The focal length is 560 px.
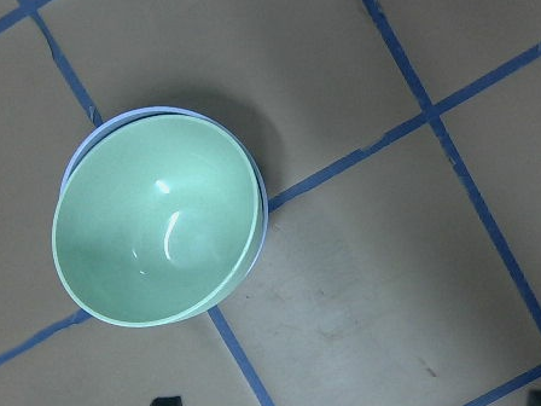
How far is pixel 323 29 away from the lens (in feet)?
1.49

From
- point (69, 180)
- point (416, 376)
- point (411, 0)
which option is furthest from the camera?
point (416, 376)

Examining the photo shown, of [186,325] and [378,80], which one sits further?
[186,325]

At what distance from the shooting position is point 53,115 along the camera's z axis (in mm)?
479

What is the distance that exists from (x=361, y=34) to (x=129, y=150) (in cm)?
20.7

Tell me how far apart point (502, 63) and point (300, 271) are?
0.24 meters

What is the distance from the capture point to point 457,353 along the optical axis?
1.557 ft

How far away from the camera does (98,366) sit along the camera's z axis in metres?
0.50

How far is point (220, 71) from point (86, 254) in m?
0.18

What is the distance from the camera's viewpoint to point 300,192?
471 millimetres

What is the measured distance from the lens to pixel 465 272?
0.47 metres

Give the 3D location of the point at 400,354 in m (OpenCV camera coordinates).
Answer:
(0.112, 0.131, 0.478)

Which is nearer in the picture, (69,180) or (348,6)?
(69,180)

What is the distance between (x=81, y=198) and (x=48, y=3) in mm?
170

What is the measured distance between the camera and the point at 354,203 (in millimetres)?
468

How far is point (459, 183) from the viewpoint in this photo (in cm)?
46.0

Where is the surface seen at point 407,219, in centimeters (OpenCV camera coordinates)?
(11.6, 1.4, 46.6)

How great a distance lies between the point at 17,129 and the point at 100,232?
0.12 metres

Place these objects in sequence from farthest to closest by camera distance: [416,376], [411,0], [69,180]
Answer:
[416,376], [411,0], [69,180]

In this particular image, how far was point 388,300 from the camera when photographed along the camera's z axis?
0.47m

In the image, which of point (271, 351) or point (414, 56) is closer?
point (414, 56)

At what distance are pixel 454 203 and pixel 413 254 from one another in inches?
2.16

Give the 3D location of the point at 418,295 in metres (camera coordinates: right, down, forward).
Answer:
(0.127, 0.079, 0.472)
